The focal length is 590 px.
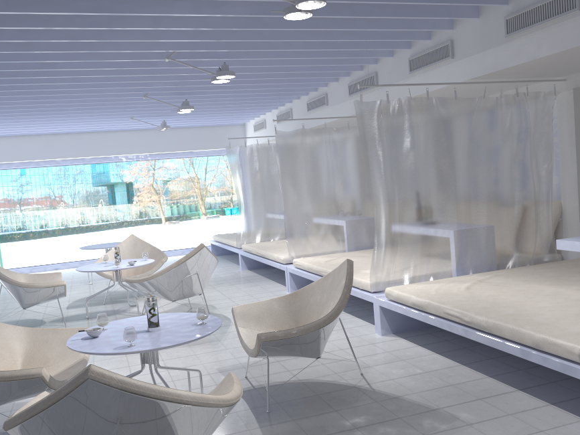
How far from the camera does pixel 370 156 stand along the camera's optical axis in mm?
4714

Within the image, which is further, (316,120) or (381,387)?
(316,120)

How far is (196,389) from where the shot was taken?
381cm

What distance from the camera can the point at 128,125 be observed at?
33.8 ft

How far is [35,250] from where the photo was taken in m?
12.2

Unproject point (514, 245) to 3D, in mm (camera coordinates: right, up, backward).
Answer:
(1958, -248, -5184)

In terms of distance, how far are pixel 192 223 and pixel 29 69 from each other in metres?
8.07

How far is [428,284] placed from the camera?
4544 mm

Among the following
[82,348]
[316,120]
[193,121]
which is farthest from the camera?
[193,121]

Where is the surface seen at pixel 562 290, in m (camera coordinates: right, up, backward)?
(1.80, -0.49, -3.93)

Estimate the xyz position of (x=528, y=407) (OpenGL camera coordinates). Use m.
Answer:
(1.25, -0.99, -3.10)

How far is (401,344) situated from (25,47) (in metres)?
3.70

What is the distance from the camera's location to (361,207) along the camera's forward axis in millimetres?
7103

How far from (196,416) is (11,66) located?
433cm

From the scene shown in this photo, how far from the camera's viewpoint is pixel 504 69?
461cm

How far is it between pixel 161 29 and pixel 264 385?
2615mm

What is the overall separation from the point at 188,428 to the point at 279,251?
5369 mm

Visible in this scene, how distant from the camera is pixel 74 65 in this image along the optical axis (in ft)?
17.8

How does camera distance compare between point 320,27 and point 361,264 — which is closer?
point 320,27

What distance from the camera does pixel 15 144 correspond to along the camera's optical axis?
10402 millimetres

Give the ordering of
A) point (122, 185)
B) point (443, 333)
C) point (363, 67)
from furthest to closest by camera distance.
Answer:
1. point (122, 185)
2. point (363, 67)
3. point (443, 333)

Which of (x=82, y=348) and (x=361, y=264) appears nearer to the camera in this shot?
(x=82, y=348)

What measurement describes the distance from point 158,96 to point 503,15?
4.35 meters
